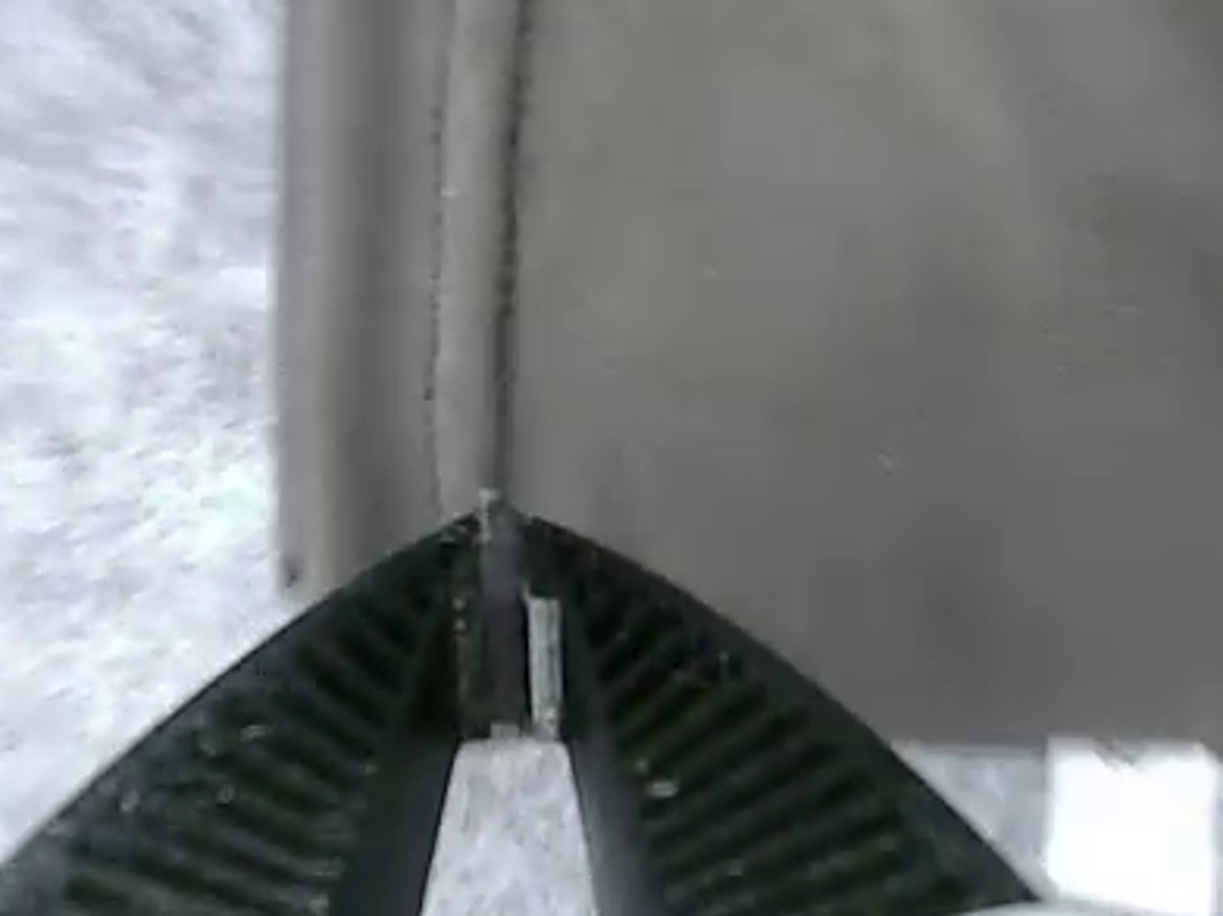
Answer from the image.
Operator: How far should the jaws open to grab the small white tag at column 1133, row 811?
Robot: Approx. 1.8 cm
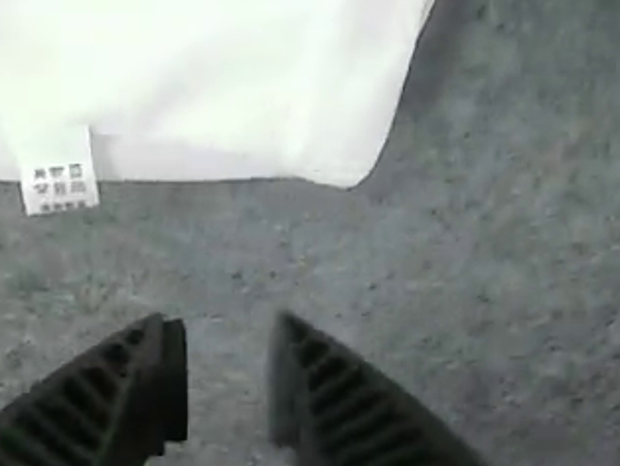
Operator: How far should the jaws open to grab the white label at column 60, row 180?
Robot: Approx. 1.5 cm
